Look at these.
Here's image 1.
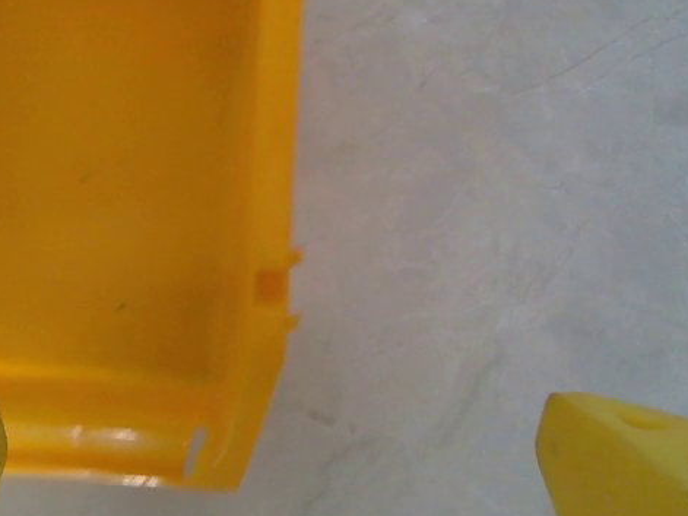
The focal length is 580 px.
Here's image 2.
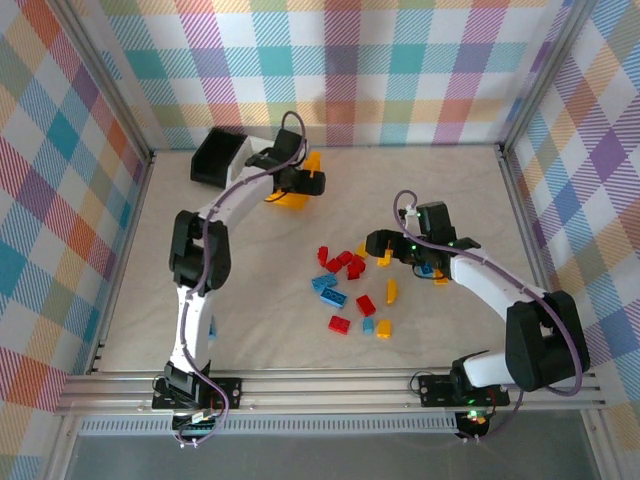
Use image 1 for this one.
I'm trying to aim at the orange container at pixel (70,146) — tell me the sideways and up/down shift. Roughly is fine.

That's 3in to the left and 0in up.

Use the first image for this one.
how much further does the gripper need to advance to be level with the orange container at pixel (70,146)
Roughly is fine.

5in.

